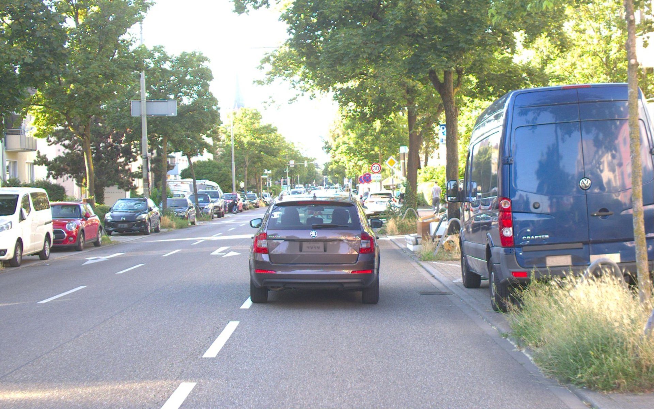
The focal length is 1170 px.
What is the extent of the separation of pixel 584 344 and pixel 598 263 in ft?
13.5

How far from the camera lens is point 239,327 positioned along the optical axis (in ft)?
43.1

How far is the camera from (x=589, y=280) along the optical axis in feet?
36.6

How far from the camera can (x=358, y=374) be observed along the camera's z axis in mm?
9799

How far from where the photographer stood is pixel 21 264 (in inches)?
1089

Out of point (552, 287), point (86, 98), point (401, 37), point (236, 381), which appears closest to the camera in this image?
point (236, 381)

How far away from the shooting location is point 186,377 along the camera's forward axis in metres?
9.57

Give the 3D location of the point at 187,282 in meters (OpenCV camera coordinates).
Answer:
(-2.30, 1.35, 19.47)

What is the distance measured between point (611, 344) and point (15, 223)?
1995 cm

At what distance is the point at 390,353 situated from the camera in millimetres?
11145

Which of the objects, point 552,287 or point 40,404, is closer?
point 40,404

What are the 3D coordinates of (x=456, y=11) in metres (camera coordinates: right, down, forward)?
(2.95, -4.20, 26.17)

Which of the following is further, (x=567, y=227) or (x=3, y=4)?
(x=3, y=4)

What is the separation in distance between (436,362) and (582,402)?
2.06 m

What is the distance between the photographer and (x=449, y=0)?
26463 millimetres

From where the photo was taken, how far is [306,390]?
908cm

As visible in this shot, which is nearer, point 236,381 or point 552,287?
point 236,381

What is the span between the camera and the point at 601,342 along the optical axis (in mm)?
9093

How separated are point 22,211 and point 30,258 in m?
1.71

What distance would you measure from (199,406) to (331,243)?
6.28m

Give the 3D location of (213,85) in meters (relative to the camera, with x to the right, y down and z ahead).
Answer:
(-5.23, -5.34, 54.50)

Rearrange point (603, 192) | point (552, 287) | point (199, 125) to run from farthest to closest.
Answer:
point (199, 125)
point (603, 192)
point (552, 287)

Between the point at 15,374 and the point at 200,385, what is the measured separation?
163 cm
